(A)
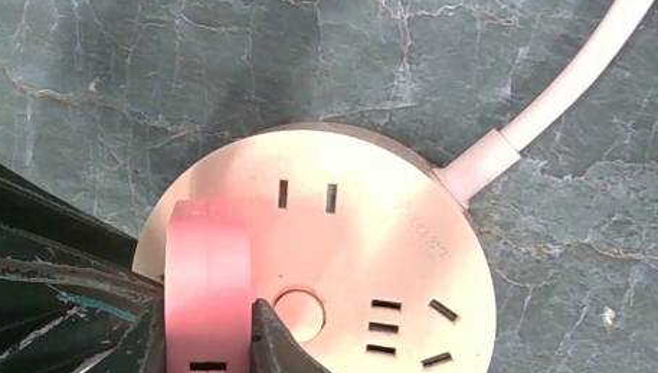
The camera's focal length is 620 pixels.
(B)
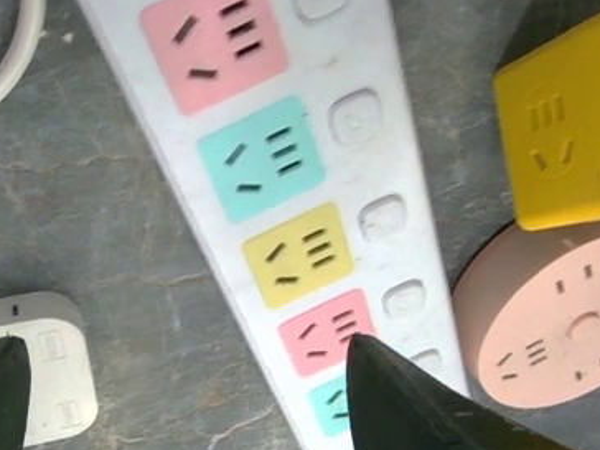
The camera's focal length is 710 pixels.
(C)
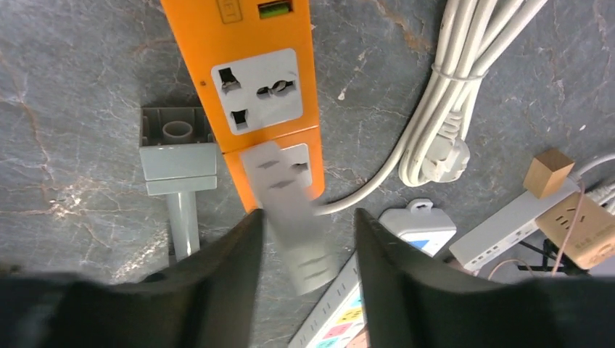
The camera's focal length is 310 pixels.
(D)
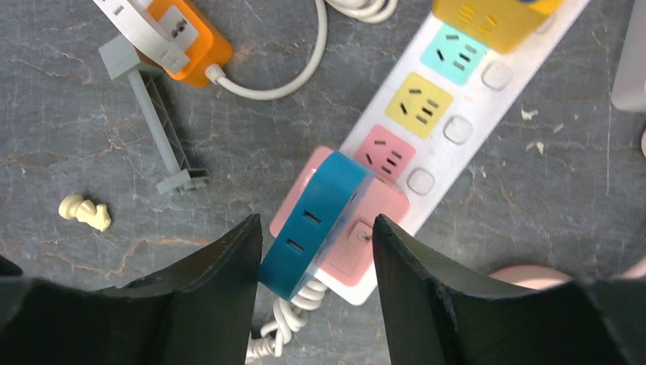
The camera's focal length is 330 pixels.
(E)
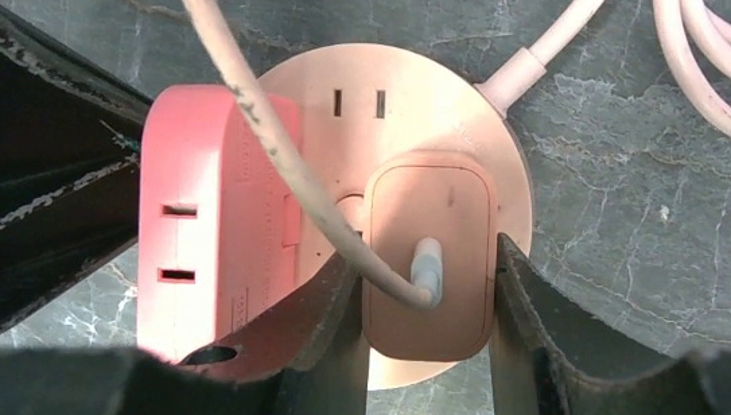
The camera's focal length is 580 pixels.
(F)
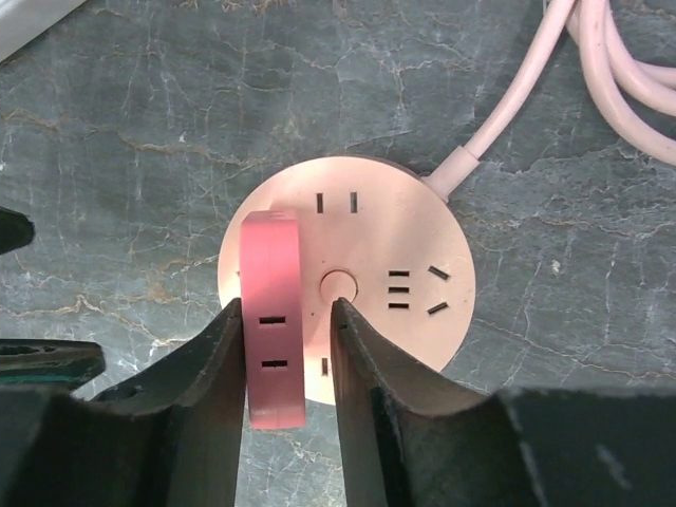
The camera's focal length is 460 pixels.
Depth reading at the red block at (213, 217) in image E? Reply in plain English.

Its depth is about 118 mm.

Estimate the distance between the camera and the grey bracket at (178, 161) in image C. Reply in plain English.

Around 138 mm.

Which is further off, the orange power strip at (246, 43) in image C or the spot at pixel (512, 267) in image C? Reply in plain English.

The spot at pixel (512, 267) in image C is the more distant one.

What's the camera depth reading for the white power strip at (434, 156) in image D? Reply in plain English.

Maybe 223 mm.

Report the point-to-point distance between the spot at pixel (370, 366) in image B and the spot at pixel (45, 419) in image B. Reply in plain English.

approx 181 mm

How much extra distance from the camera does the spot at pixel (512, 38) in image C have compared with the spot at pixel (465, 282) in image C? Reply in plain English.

It's 97 mm deeper.

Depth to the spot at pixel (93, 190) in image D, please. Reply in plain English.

Its depth is about 320 mm.

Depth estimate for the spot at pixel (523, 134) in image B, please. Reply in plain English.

258 mm.

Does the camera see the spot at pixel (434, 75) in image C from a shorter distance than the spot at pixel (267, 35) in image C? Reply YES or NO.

NO

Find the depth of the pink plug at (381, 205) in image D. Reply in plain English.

Approximately 193 mm.

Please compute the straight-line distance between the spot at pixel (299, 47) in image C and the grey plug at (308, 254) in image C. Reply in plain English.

Best guess: 81 mm.

